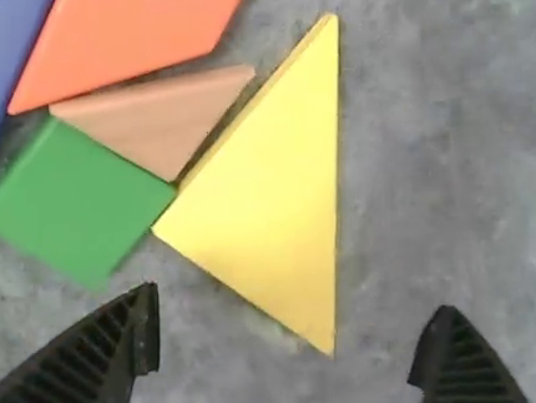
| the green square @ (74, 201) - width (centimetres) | 3.7 |
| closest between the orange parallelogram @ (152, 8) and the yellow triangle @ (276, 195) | orange parallelogram |
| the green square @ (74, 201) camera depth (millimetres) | 142 |
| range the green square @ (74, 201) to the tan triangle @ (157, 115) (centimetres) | 3.1 |
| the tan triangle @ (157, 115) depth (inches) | 5.4 |
